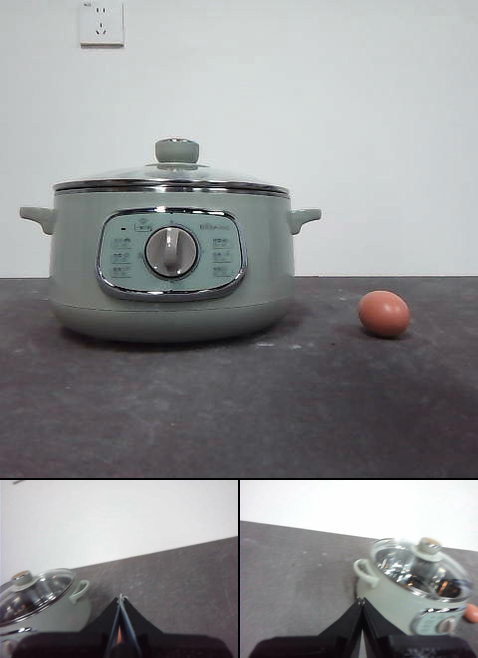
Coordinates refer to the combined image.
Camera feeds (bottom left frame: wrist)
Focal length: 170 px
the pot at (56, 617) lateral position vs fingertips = Left 143 mm
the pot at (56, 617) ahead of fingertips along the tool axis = 191 mm
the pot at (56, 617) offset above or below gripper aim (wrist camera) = Down 161 mm
